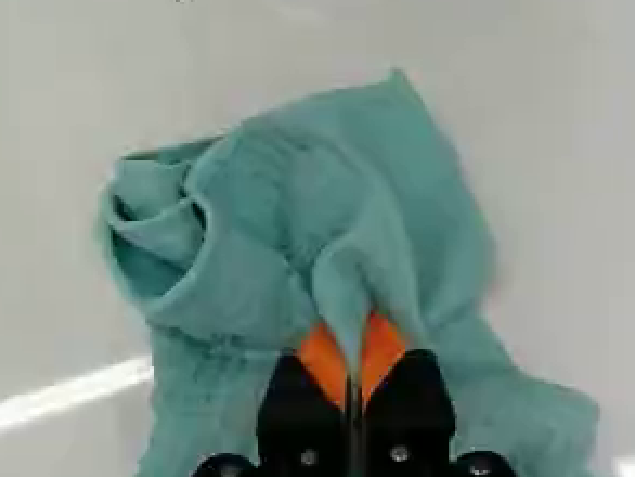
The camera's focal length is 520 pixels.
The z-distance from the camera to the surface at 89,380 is 221 millimetres.
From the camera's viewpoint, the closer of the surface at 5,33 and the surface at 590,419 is the surface at 590,419.
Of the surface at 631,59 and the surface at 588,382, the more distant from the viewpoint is the surface at 631,59.
